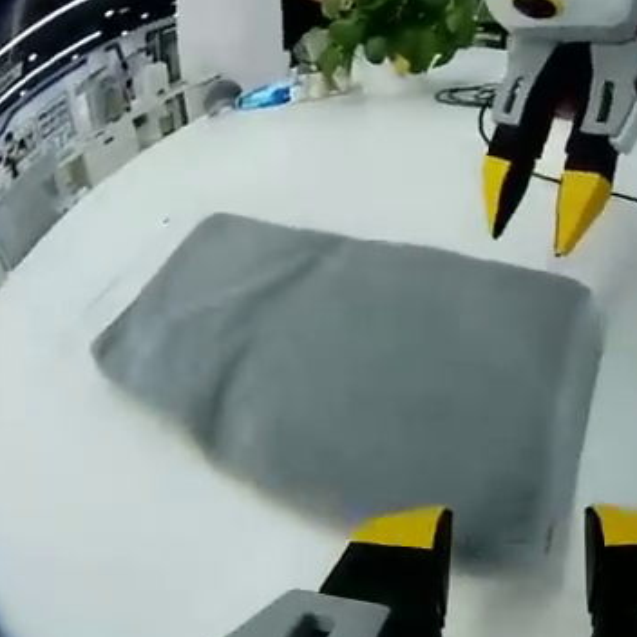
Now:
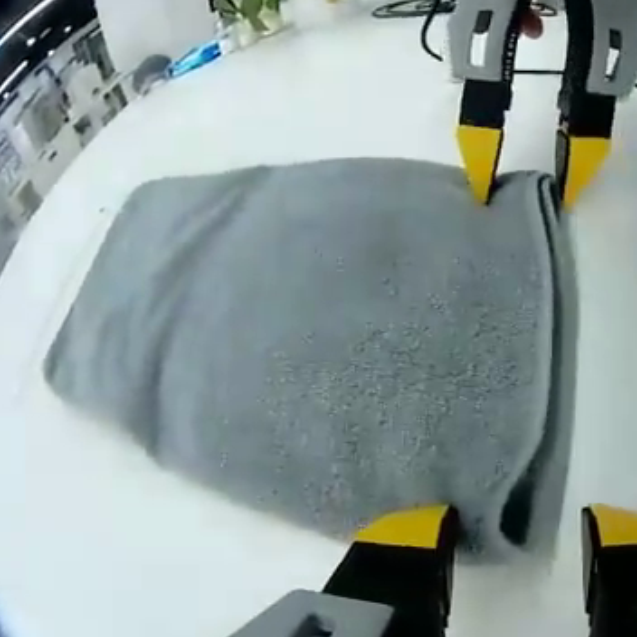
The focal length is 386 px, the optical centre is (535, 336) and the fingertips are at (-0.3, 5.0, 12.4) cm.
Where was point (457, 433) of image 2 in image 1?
[479, 461]
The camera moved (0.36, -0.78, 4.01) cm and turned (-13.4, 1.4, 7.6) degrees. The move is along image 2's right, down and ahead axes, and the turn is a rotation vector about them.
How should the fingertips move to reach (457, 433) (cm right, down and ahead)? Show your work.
Same point in image 1: (479, 461)
Lens distortion: too large to triangulate
Depth by eye ~ 13.2 cm
Right of the camera ~ -2.8 cm
Down from the camera ~ 3.4 cm
From the fingertips = (right, down, depth) - fingertips = (-2.8, 3.4, 13.2) - (-0.3, 5.0, 12.4) = (-2.5, -1.6, 0.8) cm
Between the fingers? maybe
